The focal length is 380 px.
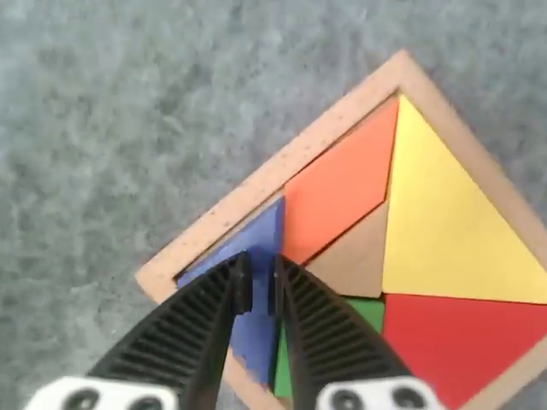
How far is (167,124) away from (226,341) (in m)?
0.082

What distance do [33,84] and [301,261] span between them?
0.387 ft

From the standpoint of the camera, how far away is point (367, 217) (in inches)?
5.41

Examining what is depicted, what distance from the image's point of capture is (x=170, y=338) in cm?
8.9

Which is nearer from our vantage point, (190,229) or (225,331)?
(225,331)

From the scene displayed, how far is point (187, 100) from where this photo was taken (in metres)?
0.145

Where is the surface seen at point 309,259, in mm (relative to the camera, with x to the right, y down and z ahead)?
(10, 19, 138)

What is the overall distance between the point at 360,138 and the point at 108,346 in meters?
0.120

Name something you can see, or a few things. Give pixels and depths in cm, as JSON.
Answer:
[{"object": "square wooden tray", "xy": [257, 183], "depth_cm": 13.8}]

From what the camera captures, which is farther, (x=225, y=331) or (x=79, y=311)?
(x=79, y=311)

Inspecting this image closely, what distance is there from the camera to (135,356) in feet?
0.273

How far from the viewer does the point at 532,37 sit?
0.496 ft

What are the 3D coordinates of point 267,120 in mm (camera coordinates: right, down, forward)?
(-5, -33, 147)

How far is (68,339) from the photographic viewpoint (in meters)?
0.143

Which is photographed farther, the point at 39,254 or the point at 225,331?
the point at 39,254

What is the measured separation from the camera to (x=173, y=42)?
0.145m

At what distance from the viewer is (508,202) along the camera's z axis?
0.460 feet

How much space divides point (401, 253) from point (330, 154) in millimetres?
43
